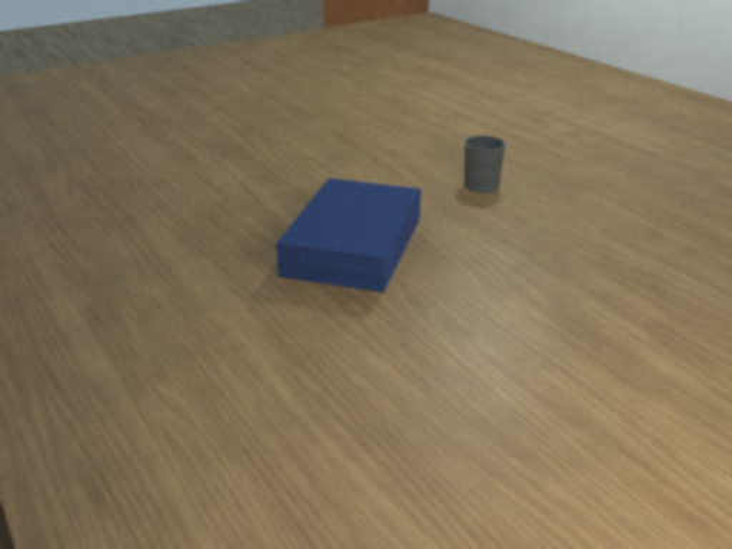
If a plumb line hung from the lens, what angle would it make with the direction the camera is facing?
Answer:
Approximately 59°
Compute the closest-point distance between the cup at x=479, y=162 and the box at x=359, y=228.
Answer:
Approximately 10.3 centimetres
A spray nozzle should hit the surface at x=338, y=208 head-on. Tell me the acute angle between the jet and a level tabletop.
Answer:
Approximately 90°
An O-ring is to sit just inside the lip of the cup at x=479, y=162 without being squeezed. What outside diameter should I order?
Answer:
Approximately 4.6 centimetres
